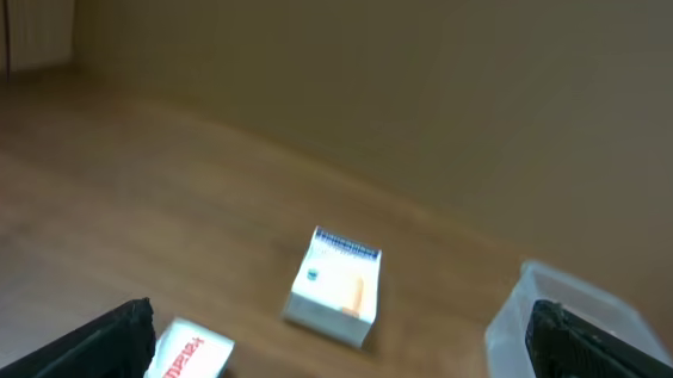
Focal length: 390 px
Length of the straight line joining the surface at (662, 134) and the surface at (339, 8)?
The 3D distance between the surface at (662, 134) and the surface at (339, 8) comes to 49.4 cm.
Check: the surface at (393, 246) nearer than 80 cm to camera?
Yes
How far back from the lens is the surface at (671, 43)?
Looking through the camera, the surface at (671, 43) is about 47.9 cm away.
